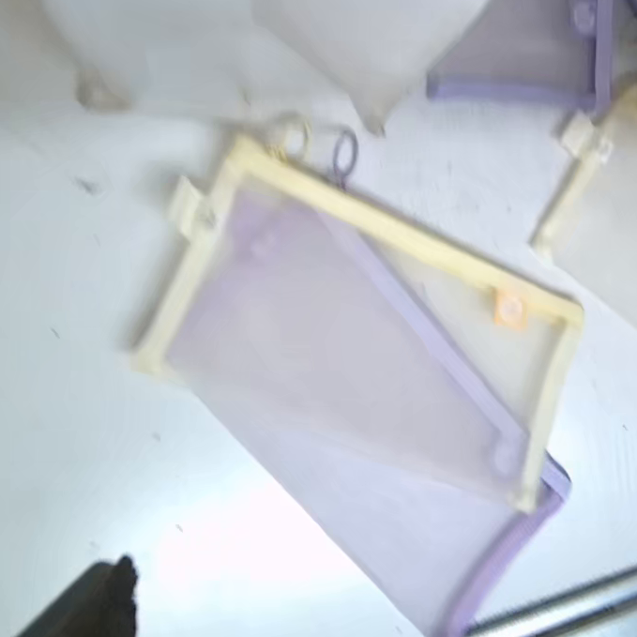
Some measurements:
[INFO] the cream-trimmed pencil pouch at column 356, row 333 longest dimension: 22.9cm
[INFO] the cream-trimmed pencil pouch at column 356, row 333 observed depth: 34.7cm
